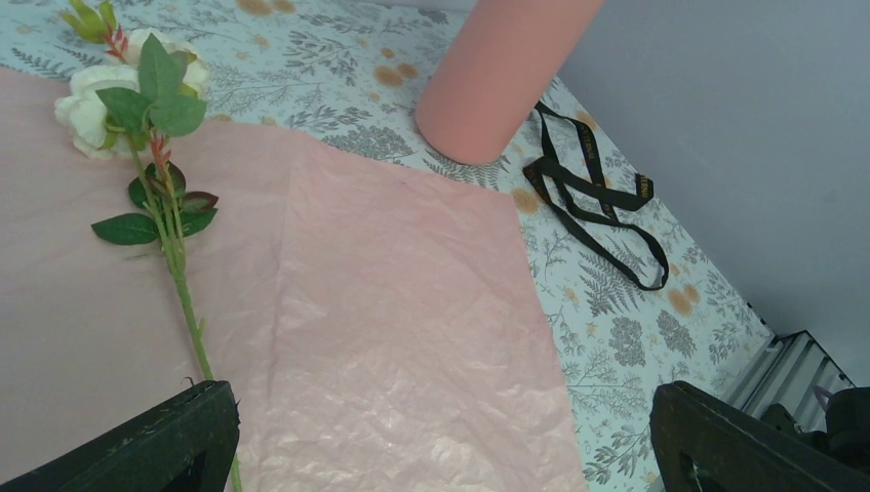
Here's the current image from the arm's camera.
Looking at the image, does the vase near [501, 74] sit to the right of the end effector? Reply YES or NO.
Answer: YES
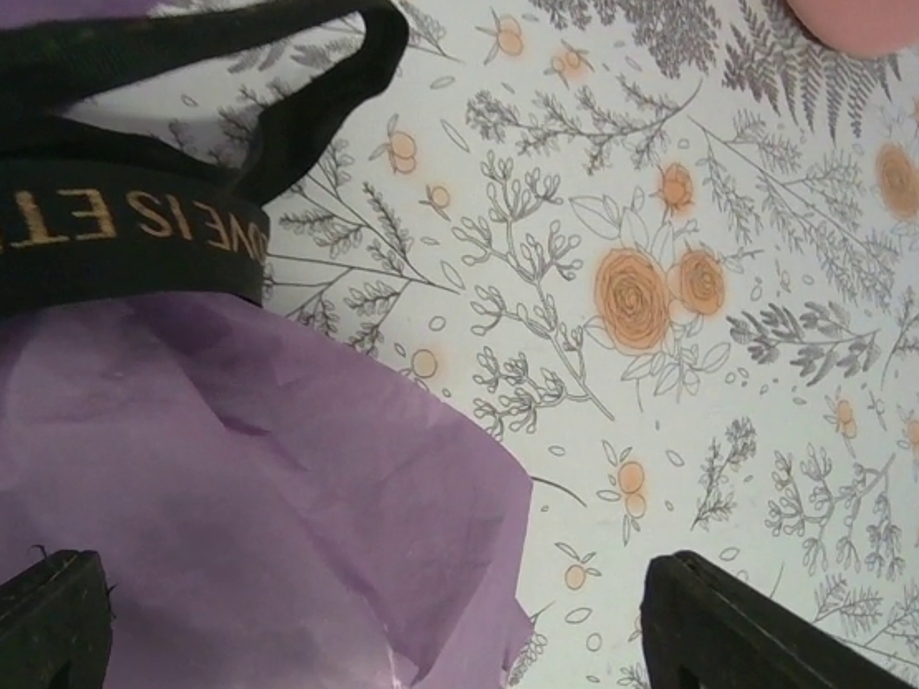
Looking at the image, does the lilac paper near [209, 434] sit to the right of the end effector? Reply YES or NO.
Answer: NO
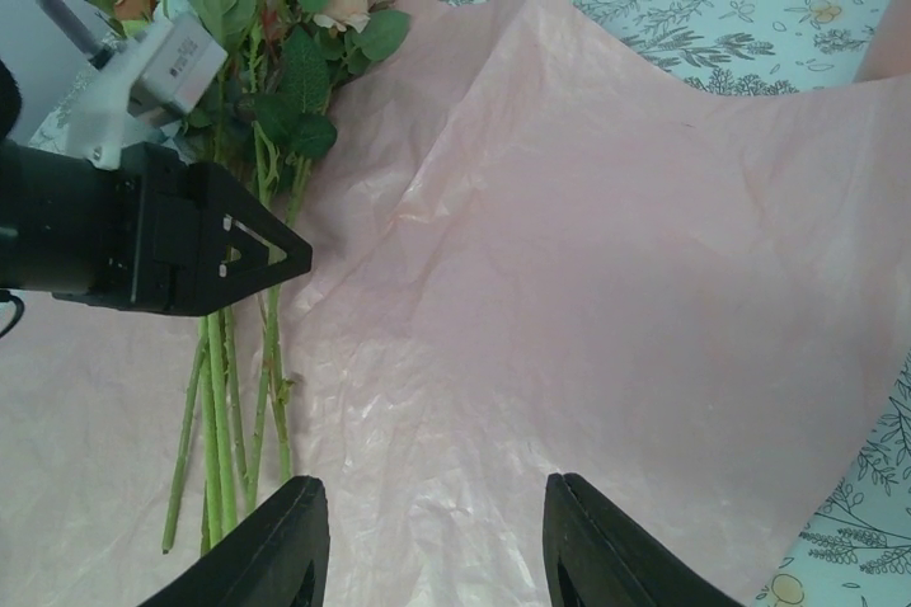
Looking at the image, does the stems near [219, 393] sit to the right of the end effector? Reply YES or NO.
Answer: NO
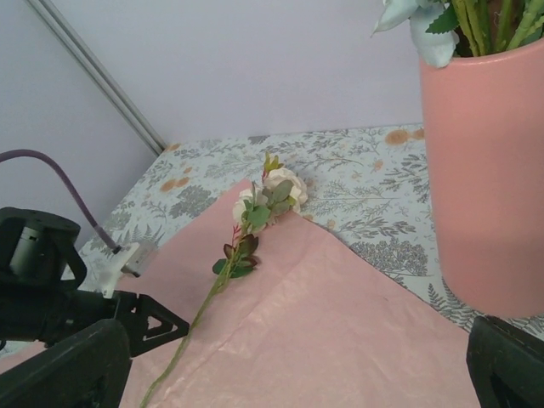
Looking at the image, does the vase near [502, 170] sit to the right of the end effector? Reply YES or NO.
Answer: YES
